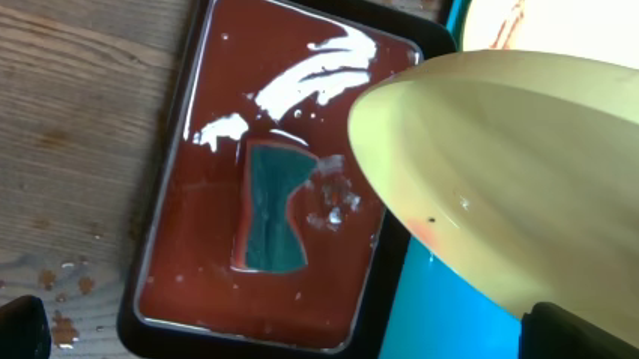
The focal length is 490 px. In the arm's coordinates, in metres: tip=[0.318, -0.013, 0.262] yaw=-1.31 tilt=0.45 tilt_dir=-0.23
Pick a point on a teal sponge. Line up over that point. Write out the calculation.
Teal sponge: at (274, 203)
Spot straight below the gripper: (203, 175)
Error right in the picture: about 0.048 m
Error up in the picture: about -0.018 m
Picture right, in the arm's axes = (cos(yaw), sin(yaw)) = (cos(-1.31), sin(-1.31)) = (0.258, -0.966)
Picture up, in the arm's axes = (-sin(yaw), cos(yaw)) = (0.966, 0.258)
Move = error right * picture right + error up * picture up = 0.048 * (0.258, -0.966) + (-0.018) * (0.966, 0.258) = (-0.005, -0.051) m
New position = tip + move = (0.318, -0.013) + (-0.005, -0.051) = (0.313, -0.064) m
Length of the move = sqrt((-0.005)^2 + (-0.051)^2) = 0.051 m
Lined up before the move (within 0.02 m)? 0.051 >= 0.02, so no
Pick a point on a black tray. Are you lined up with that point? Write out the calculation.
Black tray: at (256, 349)
Spot straight below the gripper: (203, 175)
Error right in the picture: about 0.039 m
Error up in the picture: about -0.133 m
Picture right, in the arm's axes = (cos(yaw), sin(yaw)) = (cos(-1.31), sin(-1.31)) = (0.258, -0.966)
Picture up, in the arm's axes = (-sin(yaw), cos(yaw)) = (0.966, 0.258)
Move = error right * picture right + error up * picture up = 0.039 * (0.258, -0.966) + (-0.133) * (0.966, 0.258) = (-0.118, -0.072) m
New position = tip + move = (0.318, -0.013) + (-0.118, -0.072) = (0.200, -0.085) m
Length of the move = sqrt((-0.118)^2 + (-0.072)^2) = 0.138 m
Lined up (within 0.02 m)? 0.138 >= 0.02, so no
